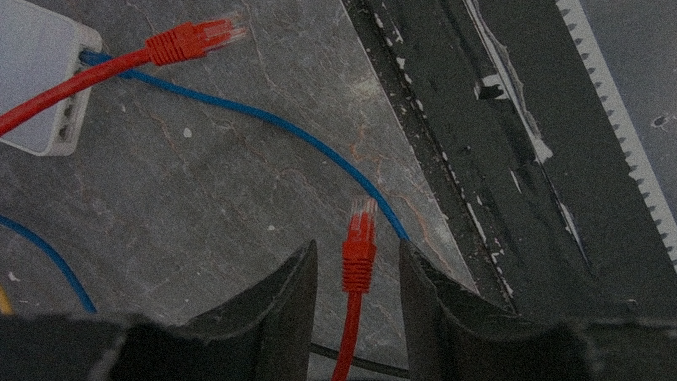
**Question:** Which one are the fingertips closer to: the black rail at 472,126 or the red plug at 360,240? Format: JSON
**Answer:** {"answer": "red plug"}

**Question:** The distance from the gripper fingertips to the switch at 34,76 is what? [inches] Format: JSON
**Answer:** {"answer_in": 11.2}

